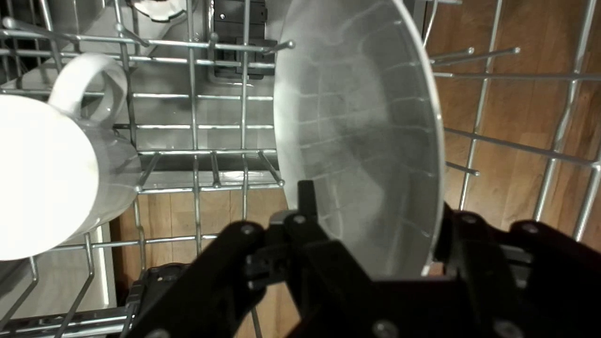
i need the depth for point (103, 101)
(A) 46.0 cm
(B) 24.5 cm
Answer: B
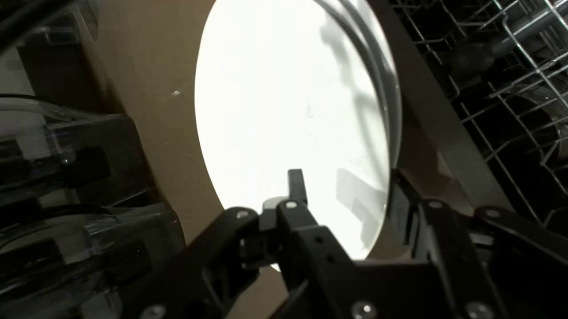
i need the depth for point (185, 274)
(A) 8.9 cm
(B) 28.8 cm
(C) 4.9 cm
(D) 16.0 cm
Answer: A
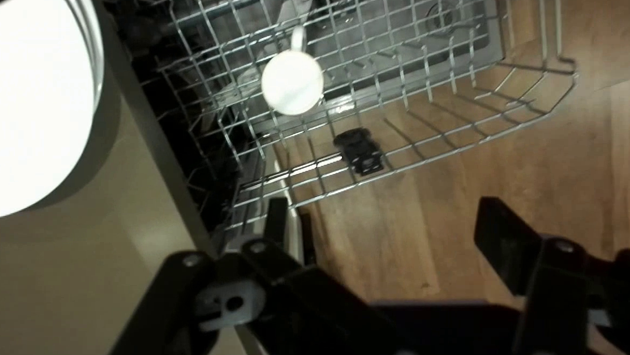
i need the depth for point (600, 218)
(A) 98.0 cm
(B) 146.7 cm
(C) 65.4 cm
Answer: B
